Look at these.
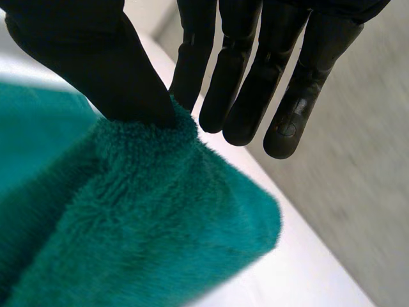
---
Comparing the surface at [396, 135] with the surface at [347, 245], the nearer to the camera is the surface at [396, 135].
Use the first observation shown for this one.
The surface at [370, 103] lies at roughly 20.6 inches from the camera.
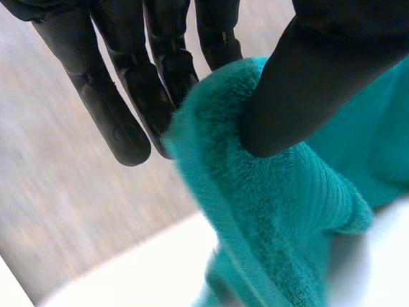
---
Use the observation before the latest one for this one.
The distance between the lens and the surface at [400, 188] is 19.9 inches.
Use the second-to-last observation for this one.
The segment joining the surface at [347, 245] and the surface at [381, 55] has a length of 17.0 inches.
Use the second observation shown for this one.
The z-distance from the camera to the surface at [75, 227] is 22.2 inches.
